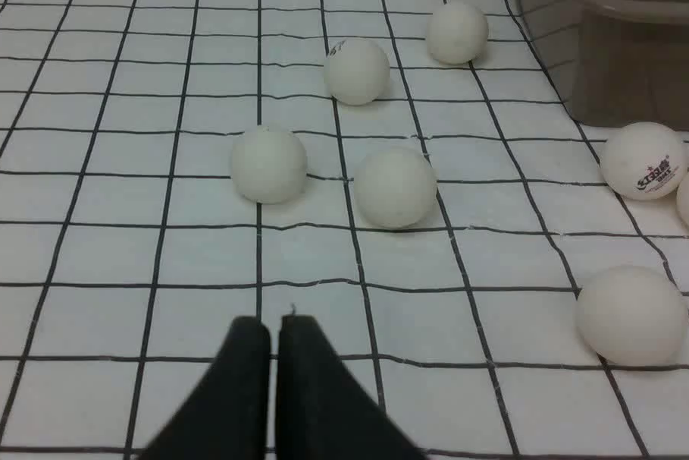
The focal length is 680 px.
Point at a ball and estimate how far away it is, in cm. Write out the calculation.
Pixel: (356, 62)
Opposite edges: (357, 39), (357, 105)
Apparent size = 105 − 39 = 66 px
Actual size ≈ 3.9 cm
Depth = focal length × actual size ÷ apparent size = 680 × 3.9 ÷ 66 = 40.2 cm
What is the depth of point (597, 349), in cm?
27.6
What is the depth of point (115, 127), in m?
0.404
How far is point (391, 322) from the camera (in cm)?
29.7
